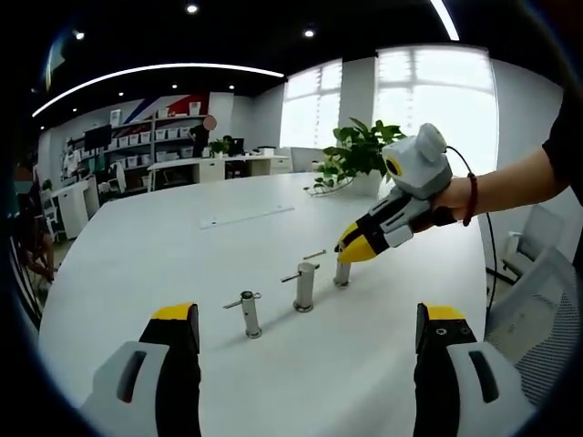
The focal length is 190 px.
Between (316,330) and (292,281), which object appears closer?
(316,330)

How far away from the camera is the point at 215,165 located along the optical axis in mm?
2623

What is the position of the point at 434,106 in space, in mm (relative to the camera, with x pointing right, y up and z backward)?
(1675, 1481, -1715)

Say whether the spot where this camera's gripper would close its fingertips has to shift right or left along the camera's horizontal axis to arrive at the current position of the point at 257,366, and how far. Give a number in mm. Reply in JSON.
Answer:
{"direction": "left", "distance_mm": 49}

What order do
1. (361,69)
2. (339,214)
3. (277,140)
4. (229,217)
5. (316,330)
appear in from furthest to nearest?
(277,140)
(361,69)
(339,214)
(229,217)
(316,330)

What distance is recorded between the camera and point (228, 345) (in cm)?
16.6

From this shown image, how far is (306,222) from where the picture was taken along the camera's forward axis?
1.652 ft

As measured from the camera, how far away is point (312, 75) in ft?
10.683

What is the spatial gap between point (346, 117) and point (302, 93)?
1.589 metres

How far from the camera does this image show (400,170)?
7.70 inches

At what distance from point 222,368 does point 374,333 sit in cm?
17.5

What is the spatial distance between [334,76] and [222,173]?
2703 millimetres

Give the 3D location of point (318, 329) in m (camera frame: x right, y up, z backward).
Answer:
(0.018, -0.126, -0.201)

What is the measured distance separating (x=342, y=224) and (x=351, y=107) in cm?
289.3

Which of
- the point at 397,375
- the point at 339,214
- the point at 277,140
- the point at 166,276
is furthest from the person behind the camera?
the point at 277,140

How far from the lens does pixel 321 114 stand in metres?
3.314

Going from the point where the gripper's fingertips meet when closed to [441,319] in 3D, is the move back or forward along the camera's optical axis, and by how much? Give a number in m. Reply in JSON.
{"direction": "back", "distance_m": 0.042}

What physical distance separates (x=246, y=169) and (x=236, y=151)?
0.455m

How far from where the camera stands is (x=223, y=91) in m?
4.350

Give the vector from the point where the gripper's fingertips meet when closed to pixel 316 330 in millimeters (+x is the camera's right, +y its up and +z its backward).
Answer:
(12, -68, -85)

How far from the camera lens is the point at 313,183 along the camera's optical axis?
1.044 meters

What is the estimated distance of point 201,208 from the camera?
0.562m

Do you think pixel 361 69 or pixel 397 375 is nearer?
pixel 397 375

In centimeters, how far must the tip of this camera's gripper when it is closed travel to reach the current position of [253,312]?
8.1

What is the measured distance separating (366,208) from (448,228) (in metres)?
0.325

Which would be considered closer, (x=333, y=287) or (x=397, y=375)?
(x=397, y=375)

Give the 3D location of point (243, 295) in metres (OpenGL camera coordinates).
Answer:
(-0.055, -0.068, -0.164)
